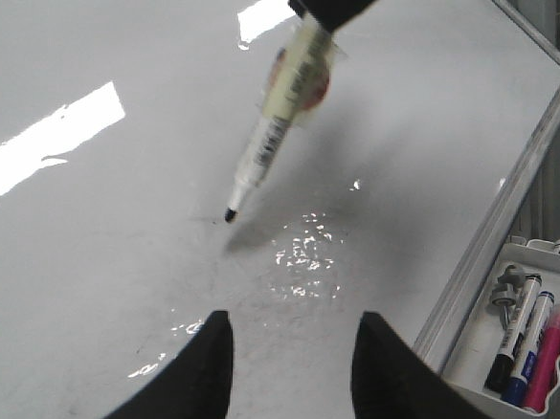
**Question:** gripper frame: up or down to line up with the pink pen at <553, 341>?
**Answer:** down

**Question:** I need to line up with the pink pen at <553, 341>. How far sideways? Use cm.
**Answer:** right 24.2 centimeters

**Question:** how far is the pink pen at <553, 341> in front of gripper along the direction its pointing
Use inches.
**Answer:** 10.4 inches

